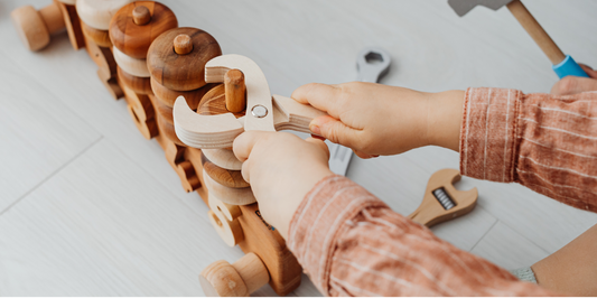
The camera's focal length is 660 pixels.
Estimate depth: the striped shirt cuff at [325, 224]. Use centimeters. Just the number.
48.0

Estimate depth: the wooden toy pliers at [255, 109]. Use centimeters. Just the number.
55.7

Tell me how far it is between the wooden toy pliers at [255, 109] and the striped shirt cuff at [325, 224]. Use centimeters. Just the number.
12.9

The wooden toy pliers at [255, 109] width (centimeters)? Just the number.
7.6

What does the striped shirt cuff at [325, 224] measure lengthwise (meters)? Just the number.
0.073

